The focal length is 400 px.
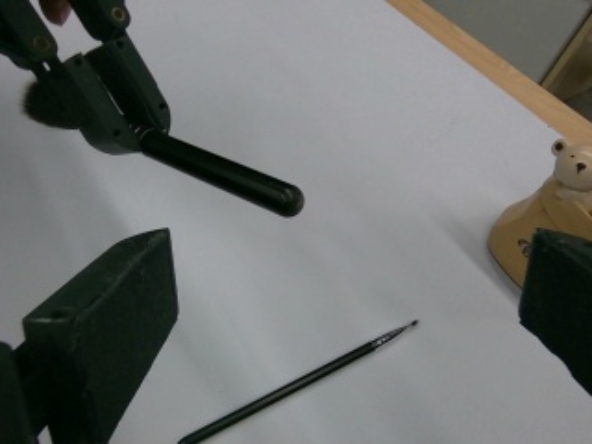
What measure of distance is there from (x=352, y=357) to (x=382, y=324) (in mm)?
30

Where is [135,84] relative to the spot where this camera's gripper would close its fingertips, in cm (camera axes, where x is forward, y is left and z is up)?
(5.2, 7.8, 6.2)

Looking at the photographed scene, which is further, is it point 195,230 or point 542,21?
point 542,21

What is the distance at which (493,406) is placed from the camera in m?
0.222

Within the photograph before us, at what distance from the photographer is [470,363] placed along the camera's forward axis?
0.235 meters

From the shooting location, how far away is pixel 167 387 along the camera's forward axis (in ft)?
0.682

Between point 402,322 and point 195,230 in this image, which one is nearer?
point 402,322

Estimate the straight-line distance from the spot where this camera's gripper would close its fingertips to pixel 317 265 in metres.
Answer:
0.152

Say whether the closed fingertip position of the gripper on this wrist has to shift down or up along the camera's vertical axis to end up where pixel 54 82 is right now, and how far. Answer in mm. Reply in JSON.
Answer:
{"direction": "up", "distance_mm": 59}

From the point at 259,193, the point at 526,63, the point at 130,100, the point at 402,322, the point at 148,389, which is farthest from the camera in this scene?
the point at 526,63

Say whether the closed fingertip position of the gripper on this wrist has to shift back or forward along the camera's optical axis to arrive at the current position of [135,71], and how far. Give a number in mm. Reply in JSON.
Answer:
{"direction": "forward", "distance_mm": 52}

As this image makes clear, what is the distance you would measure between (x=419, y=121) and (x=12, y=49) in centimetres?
31.3

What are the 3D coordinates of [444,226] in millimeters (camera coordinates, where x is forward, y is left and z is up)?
(296, -112, -3)

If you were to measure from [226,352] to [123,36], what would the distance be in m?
0.161

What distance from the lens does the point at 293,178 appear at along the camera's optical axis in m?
0.305

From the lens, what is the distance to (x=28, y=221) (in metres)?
0.256

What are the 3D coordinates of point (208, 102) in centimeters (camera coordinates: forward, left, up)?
(34.4, 7.4, 10.1)

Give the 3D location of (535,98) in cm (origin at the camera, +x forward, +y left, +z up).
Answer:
(45.3, -27.9, 14.3)

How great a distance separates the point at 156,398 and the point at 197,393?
0.065 ft

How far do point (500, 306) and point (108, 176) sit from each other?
28.1 centimetres

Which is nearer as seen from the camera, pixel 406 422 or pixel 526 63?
pixel 406 422

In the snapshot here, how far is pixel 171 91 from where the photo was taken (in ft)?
1.135

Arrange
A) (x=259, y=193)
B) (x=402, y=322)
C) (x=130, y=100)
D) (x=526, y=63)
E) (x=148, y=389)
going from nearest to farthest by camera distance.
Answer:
(x=259, y=193) → (x=130, y=100) → (x=148, y=389) → (x=402, y=322) → (x=526, y=63)

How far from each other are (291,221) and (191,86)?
6.47 inches

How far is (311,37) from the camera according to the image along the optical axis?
43.0cm

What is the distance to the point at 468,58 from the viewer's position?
0.486 metres

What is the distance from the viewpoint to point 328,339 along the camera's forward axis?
0.767ft
